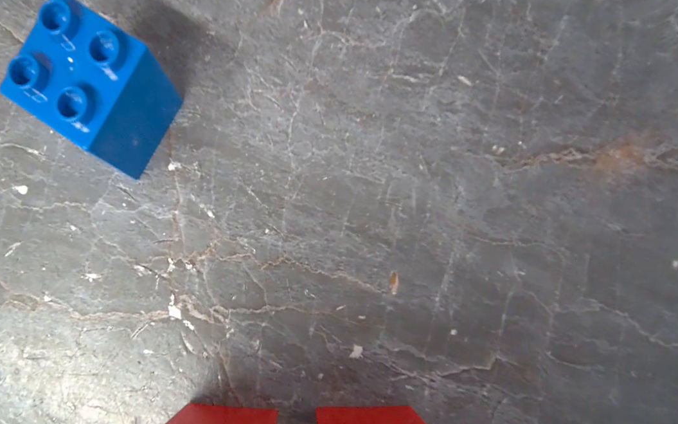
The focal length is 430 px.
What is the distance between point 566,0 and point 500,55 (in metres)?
0.027

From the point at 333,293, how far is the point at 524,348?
0.213ft

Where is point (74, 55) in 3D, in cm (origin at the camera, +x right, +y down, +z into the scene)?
(-7.4, -4.1, 11.4)

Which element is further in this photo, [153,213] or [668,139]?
[668,139]

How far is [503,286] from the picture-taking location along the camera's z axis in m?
0.157

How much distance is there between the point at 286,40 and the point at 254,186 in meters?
0.049

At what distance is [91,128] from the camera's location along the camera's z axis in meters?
0.112

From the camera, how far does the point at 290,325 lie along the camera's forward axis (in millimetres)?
147

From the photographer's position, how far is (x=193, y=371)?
14.1 centimetres

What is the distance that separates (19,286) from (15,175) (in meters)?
0.039

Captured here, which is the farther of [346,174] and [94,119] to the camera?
[346,174]

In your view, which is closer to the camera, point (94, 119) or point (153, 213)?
point (94, 119)

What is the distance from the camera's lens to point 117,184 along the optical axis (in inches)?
5.80

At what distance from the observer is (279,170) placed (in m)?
0.154

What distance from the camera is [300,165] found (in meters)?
0.155

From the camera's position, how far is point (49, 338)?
0.448 feet

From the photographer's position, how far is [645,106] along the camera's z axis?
17.0 cm

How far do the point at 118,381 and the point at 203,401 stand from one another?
0.032 m

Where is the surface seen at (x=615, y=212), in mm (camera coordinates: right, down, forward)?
(88, 2, 164)

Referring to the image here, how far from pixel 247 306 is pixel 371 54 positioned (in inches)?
3.65

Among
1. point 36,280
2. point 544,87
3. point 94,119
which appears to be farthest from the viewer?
point 544,87

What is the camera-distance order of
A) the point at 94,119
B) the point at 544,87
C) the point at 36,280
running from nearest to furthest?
the point at 94,119, the point at 36,280, the point at 544,87

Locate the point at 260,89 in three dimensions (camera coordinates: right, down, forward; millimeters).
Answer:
(-29, -40, 157)
